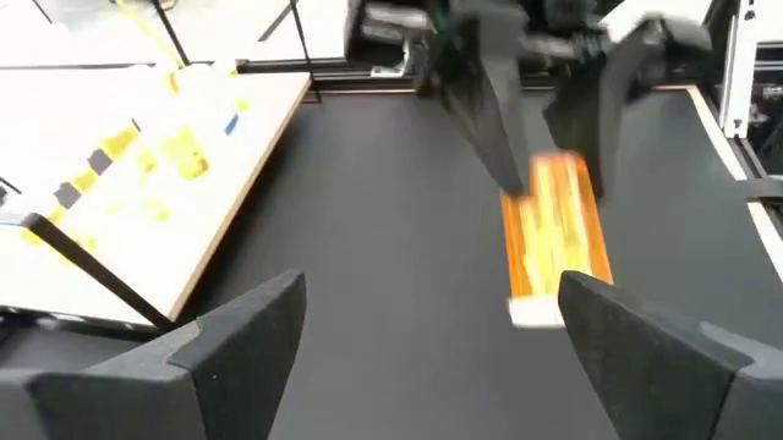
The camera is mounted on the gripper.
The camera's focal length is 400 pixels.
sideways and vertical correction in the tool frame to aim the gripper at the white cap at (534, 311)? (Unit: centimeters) Right by 4.8cm, down by 3.5cm
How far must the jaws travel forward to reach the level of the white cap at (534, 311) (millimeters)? Roughly 47mm
